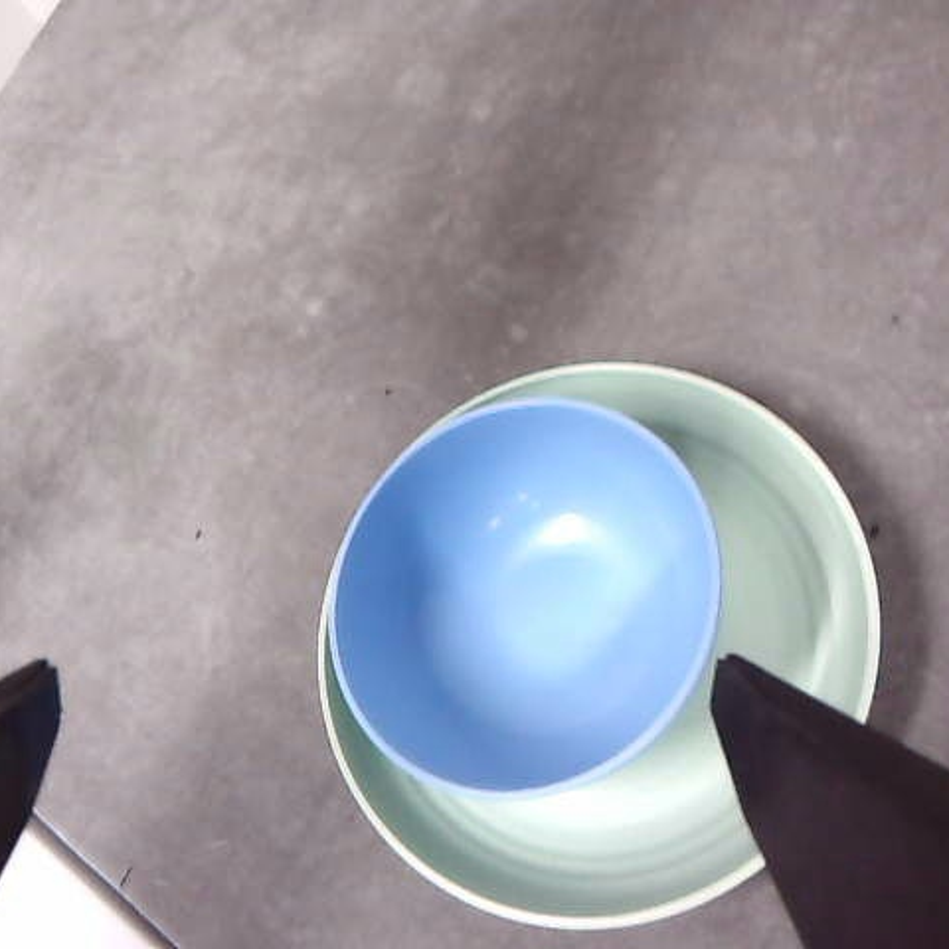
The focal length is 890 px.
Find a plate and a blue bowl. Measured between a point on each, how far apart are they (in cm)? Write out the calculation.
Plate: pixel (639, 845), depth ≈ 29.7 cm
Blue bowl: pixel (524, 602), depth ≈ 34.6 cm
Gap across the image ≈ 7.9 cm
Depth gap = 34.6 - 29.7 = 4.9 cm
Straight-line distance = sqrt(gap across the image^2 + depth gap^2) = sqrt(7.9^2 + 4.9^2) = 9.3 cm
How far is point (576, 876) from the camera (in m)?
0.30
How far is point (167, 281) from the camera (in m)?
0.55
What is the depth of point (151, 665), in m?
0.43
